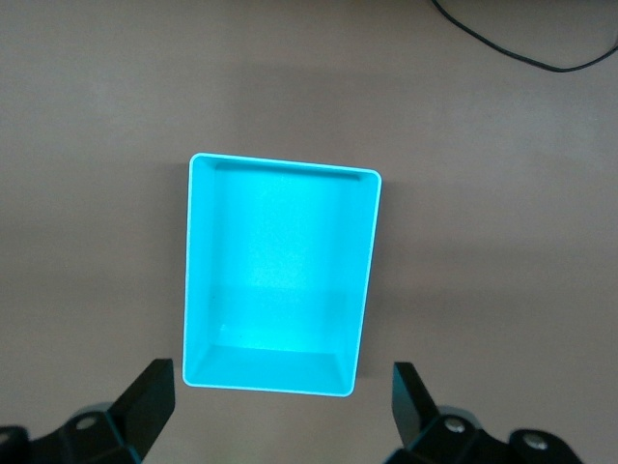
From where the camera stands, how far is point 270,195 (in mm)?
566

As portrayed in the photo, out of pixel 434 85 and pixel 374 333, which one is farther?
pixel 374 333

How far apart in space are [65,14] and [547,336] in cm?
88.7

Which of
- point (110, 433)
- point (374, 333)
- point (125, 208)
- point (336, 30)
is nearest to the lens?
point (110, 433)

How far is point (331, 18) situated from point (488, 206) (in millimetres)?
364

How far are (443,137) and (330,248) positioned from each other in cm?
23.9

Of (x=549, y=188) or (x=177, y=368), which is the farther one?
(x=177, y=368)

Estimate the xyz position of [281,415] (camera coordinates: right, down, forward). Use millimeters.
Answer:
(-51, 311, 637)

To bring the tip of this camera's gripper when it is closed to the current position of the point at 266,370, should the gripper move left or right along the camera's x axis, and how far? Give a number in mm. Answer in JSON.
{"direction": "left", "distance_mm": 55}

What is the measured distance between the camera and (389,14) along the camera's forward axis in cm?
52.5

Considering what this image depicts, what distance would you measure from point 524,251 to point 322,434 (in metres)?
0.46

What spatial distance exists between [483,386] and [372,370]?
0.646 ft

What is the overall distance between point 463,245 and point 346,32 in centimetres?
36.5

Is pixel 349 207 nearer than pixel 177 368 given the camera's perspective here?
Yes

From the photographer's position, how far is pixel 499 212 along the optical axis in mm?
583

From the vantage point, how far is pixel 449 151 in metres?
0.56

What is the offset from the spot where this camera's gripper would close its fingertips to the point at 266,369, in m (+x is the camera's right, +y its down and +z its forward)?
(-0.056, 0.144, 0.395)

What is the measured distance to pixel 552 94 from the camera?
55.2 centimetres

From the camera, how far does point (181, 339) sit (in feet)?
2.00

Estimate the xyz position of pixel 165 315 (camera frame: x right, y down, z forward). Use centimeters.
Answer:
(-23.5, 13.2, 59.9)

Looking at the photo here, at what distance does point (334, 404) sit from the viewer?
63.7 centimetres

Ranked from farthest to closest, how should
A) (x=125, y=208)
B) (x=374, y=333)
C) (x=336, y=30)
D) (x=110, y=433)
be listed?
(x=374, y=333) → (x=125, y=208) → (x=336, y=30) → (x=110, y=433)

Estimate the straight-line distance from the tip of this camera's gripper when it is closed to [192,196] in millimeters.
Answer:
343

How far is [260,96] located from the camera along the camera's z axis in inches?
21.28

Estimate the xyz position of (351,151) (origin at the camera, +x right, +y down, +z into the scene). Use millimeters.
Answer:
(59, -123, 559)

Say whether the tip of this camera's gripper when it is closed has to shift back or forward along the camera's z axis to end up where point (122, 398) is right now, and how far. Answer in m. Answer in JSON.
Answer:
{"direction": "back", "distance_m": 0.045}

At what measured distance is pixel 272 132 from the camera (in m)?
0.55
